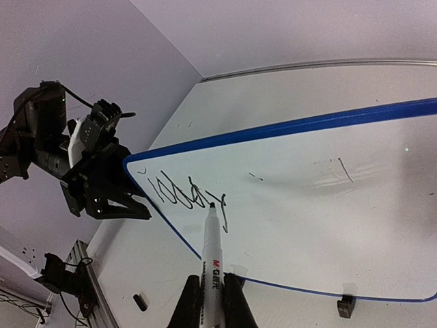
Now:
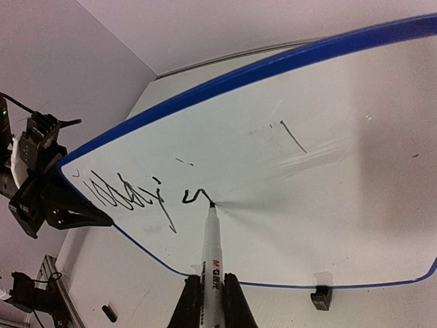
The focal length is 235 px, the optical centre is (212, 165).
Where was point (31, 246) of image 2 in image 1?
[64, 230]
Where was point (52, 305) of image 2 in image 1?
[80, 289]
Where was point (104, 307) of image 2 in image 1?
[135, 295]
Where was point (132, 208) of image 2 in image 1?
[191, 207]
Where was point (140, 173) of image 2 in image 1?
[210, 181]
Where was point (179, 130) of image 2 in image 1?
[258, 152]
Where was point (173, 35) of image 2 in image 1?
[222, 41]
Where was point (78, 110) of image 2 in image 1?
[124, 104]
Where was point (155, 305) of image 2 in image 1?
hidden
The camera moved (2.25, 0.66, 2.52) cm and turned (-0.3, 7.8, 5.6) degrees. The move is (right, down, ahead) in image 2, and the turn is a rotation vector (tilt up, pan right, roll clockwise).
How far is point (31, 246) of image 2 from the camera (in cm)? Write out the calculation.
Same point in image 1: (64, 230)
Lens distortion: too large to triangulate
Depth ≈ 56.7 cm
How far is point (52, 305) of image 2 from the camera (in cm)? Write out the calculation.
Same point in image 1: (80, 289)
Lens distortion: too large to triangulate
Depth ≈ 42.9 cm
